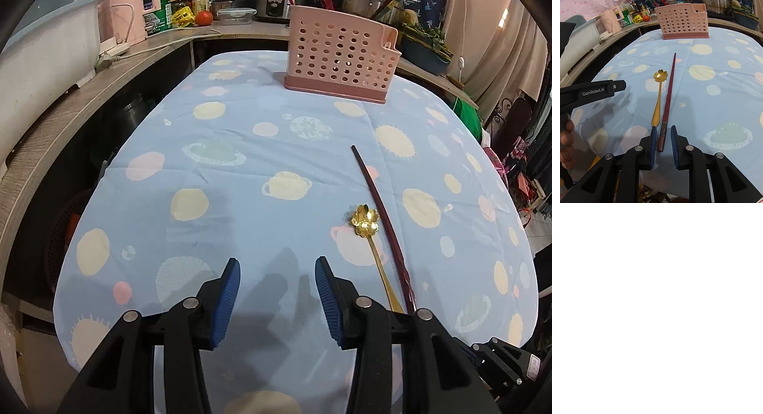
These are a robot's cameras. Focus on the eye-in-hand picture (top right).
Operator: Of the two, the point at <635, 88> and the basket at <682, 21>, which is closest to the camera? Answer in JSON.
Robot: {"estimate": "point at <635, 88>"}
Operator: camera to the chopstick at <668, 100> distance pls
Report lengths in metres. Answer in JSON.
Robot: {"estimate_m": 0.156}
Operator: What's nearer the camera in this picture, the spoon at <659, 96> or the point at <635, 48>? Answer in JSON.
Robot: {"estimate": "spoon at <659, 96>"}
Operator: What depth would a depth sensor at the camera report for the point at <666, 163>? Report lengths in metres. Answer in JSON.
Robot: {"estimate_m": 0.102}
Operator: How far away from the viewer does the point at <726, 105> sit? Report lengths in metres. Answer in JSON.
Robot: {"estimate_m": 0.126}
Operator: The point at <737, 134> closer than the point at <591, 60>? Answer in JSON.
Robot: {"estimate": true}
Operator: Distance from camera to the point at <696, 113>: does it exceed 0.09 m? Answer in JSON.
Robot: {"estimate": true}
Operator: Estimate the true distance between the basket at <682, 21> and the chopstick at <668, 100>. Report lengths in metres. Answer in JSON.
Robot: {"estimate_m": 0.308}
